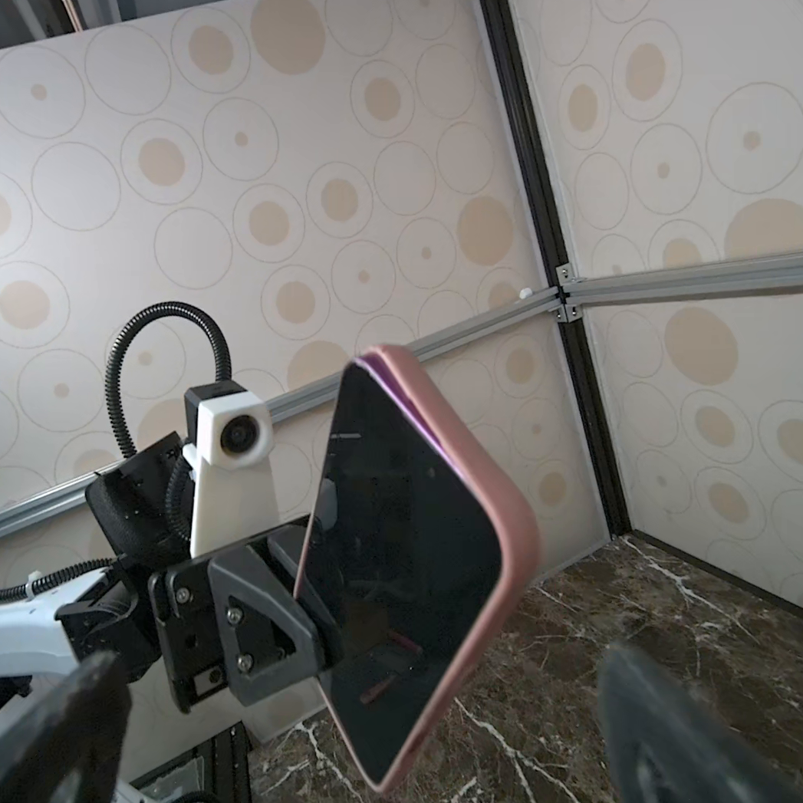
Distance of the pink phone case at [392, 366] from the gripper fingertips (mm)? Roughly is fine. Answer in a sentence.
That's about 68 mm.
